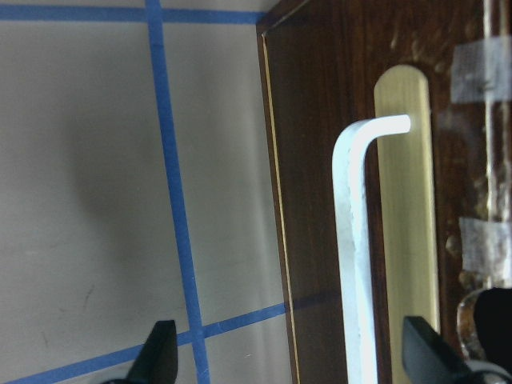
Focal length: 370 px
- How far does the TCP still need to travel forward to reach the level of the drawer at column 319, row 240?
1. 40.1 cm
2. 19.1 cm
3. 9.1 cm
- 3
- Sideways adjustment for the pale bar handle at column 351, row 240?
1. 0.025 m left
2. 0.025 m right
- 2
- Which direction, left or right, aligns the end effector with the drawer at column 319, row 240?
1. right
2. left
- 1
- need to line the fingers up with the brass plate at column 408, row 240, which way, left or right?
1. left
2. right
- 2
